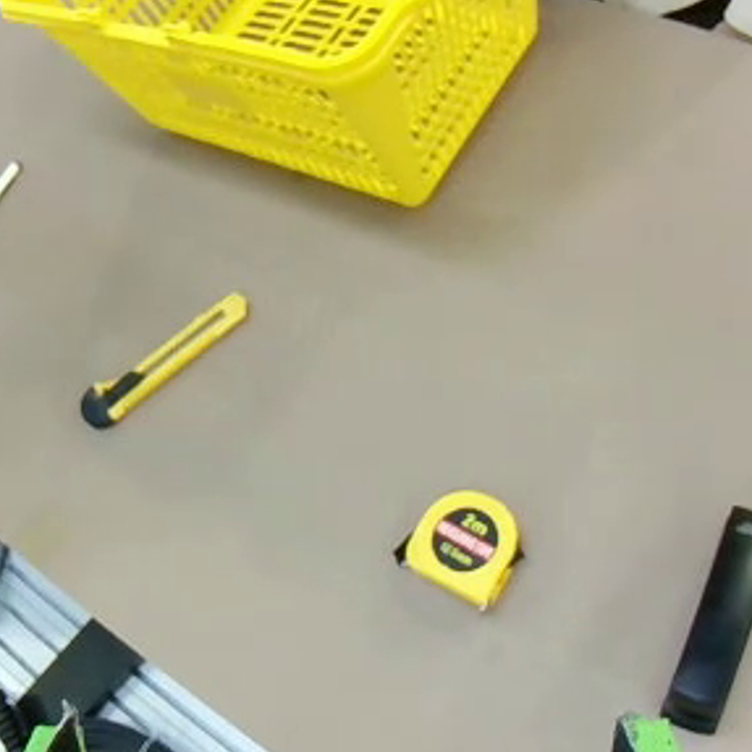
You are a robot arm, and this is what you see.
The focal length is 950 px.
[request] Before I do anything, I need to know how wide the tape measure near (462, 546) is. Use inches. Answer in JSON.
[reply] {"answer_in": 2.4}
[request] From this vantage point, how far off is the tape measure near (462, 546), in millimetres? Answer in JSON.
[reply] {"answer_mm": 535}
